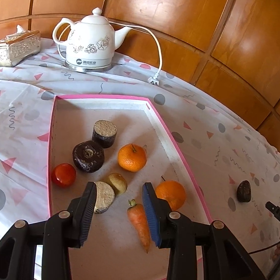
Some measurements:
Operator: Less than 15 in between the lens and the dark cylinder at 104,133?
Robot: yes
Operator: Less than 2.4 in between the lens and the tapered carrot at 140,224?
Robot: no
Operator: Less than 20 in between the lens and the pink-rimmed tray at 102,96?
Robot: yes
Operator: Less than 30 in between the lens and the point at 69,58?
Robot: yes
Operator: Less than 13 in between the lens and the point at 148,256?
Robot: yes
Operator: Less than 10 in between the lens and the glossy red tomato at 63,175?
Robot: yes
